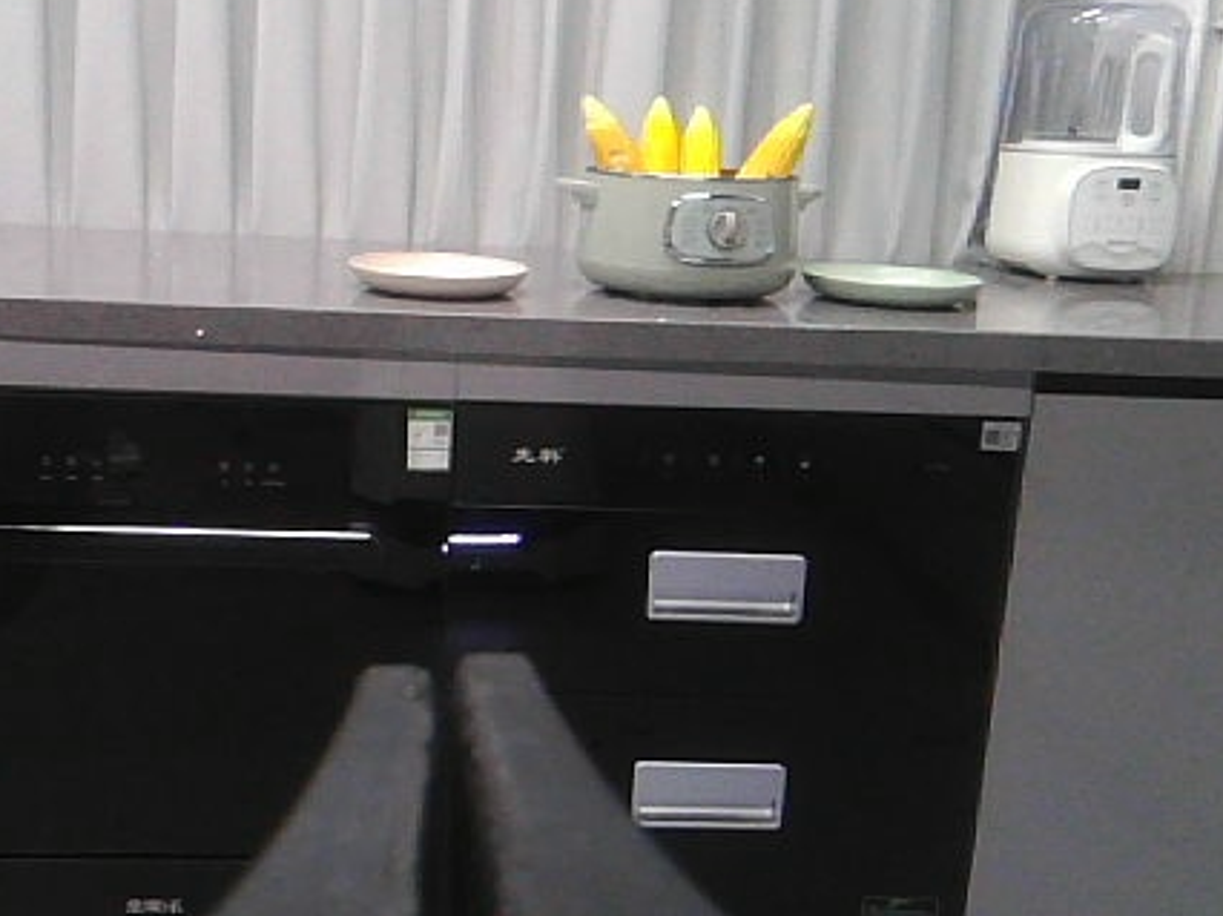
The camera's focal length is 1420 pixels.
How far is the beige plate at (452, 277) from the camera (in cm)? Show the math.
True size ≈ 17.5 cm
Endpoints: (351, 271), (520, 281)
Size in pixels = √((520 - 351)² + (281 - 271)²) = 169 px
Depth = focal length · true size / size in pixels = 1420 · 17.5 / 169 = 147.0 cm
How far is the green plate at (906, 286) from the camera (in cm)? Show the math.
True size ≈ 17.5 cm
Endpoints: (807, 281), (976, 291)
Size in pixels = √((976 - 807)² + (291 - 281)²) = 169 px
Depth = focal length · true size / size in pixels = 1420 · 17.5 / 169 = 147.0 cm
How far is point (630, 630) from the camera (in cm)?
146.7
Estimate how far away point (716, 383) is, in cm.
141.5
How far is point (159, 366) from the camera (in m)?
1.377
